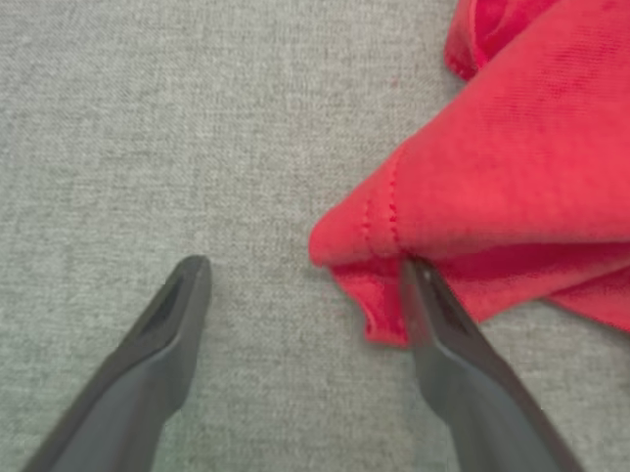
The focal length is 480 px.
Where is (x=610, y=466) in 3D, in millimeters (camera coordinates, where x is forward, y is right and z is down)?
(97, 60, 47)

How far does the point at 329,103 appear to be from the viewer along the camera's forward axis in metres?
0.124

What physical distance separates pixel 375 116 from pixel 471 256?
0.045 metres

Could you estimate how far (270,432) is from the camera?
0.316 ft

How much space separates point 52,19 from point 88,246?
75 mm

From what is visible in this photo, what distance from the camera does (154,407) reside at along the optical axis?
0.243 feet

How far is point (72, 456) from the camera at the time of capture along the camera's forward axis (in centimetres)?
6.1

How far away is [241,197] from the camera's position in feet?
0.372

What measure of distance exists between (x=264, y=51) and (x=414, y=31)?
0.138ft

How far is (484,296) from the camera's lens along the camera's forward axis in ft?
0.335

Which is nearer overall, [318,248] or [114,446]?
[114,446]

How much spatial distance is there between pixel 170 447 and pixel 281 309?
0.119ft

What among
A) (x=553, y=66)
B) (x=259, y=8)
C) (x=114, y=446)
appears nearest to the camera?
(x=114, y=446)

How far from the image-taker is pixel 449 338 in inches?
3.10

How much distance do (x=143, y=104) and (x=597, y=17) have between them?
10.2 centimetres

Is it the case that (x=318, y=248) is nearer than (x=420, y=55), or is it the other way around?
(x=318, y=248)

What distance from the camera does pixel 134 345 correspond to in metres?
0.077

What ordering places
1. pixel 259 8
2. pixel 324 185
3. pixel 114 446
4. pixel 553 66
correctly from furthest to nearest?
pixel 259 8
pixel 324 185
pixel 553 66
pixel 114 446

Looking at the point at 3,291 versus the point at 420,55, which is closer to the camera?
the point at 3,291

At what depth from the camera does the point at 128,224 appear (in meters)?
0.110

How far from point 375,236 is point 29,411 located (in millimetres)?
81

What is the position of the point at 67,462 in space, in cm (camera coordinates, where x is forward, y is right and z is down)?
(6.0, -3.3, 3.0)

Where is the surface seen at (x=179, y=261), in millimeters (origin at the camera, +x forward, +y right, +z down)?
(107, -31, 6)
